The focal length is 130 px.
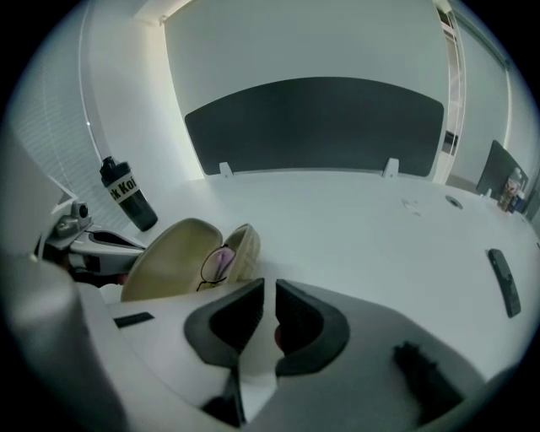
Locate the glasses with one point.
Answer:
(217, 267)

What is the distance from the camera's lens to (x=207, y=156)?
411 millimetres

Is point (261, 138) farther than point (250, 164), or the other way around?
point (250, 164)

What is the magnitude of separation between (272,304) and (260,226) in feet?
0.410

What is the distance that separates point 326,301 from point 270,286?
0.299 feet

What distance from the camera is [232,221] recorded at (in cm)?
24.4

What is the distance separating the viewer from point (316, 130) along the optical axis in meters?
0.281

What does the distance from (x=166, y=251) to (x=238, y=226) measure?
0.410ft

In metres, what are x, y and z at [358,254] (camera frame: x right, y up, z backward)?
(0.118, -0.053, -0.147)

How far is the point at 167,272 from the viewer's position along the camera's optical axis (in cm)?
12.5

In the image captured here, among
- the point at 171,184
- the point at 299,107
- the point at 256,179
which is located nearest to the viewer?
the point at 299,107

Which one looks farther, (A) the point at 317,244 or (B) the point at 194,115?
(B) the point at 194,115

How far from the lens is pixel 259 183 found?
13.84 inches

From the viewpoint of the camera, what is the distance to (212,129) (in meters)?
0.341

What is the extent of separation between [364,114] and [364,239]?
299mm

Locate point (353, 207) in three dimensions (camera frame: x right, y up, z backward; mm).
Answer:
(159, 15, -218)

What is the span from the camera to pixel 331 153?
30.9cm

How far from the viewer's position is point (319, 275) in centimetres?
13.8
